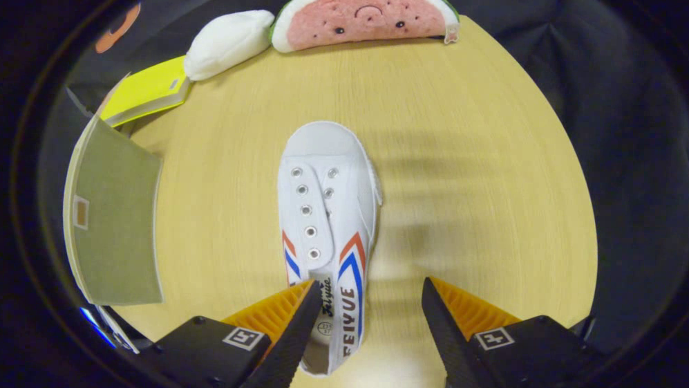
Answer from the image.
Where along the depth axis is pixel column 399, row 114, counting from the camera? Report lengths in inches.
Roughly 9 in

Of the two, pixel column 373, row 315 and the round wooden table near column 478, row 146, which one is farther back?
The round wooden table near column 478, row 146

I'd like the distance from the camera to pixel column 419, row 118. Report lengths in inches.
Roughly 9 in

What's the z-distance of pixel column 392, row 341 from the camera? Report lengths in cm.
Roughly 16 cm

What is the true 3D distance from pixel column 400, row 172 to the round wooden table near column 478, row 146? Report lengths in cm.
Roughly 10 cm

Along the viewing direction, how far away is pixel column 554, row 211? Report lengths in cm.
Roughly 17 cm

